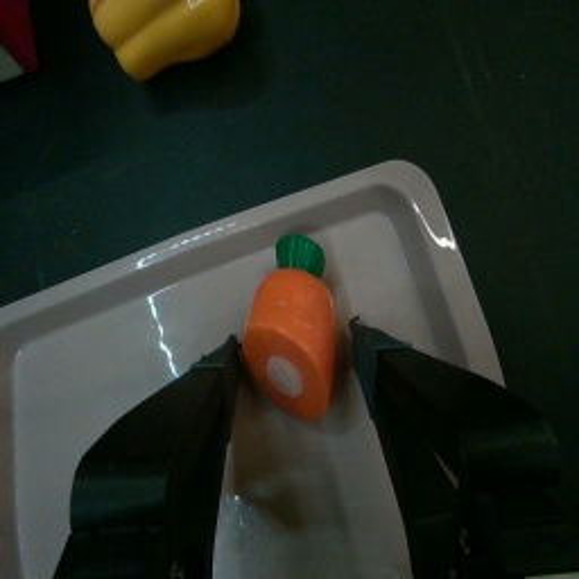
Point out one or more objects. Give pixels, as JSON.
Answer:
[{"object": "white tray", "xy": [430, 227]}]

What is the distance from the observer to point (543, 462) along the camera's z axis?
72mm

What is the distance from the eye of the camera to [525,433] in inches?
2.88

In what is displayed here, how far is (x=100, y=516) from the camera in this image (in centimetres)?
6.8

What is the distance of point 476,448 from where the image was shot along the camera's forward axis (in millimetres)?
72

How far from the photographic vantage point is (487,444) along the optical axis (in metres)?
0.072

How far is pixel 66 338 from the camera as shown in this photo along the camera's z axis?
15.0 cm

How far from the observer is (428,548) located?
0.099 m

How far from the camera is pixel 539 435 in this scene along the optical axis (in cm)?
7.3
